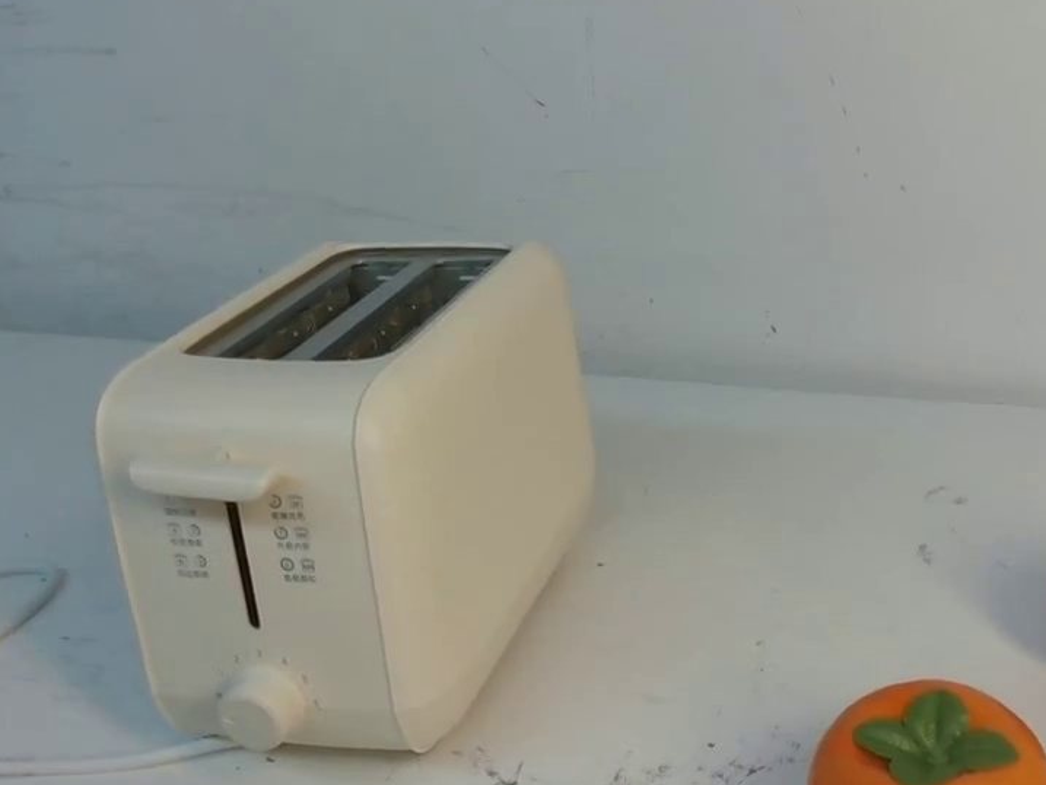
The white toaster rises 172 mm from the tabletop.
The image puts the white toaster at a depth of 484 mm.
